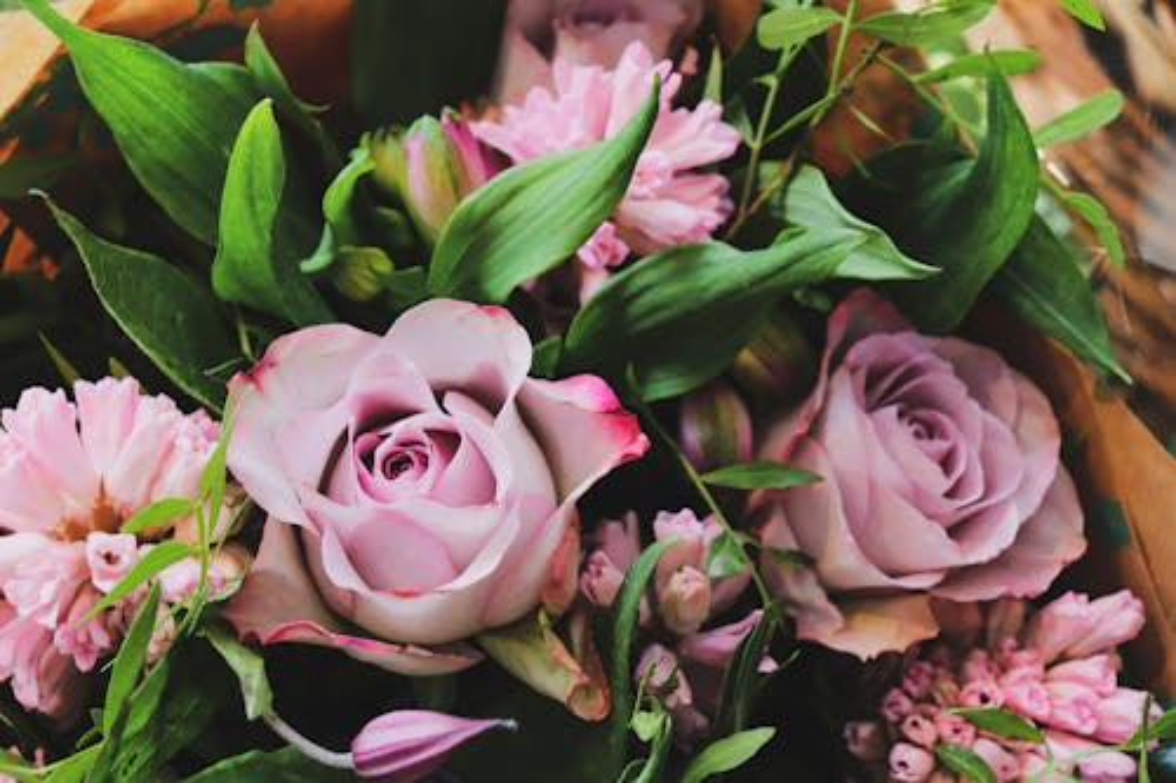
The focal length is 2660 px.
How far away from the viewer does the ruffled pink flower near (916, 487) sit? The ruffled pink flower near (916, 487) sits about 0.568 meters away.
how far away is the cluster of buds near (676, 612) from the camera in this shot It's about 0.537 meters away.
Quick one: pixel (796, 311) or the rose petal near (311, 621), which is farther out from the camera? That would be pixel (796, 311).
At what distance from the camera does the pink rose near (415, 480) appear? That's 0.514 meters.
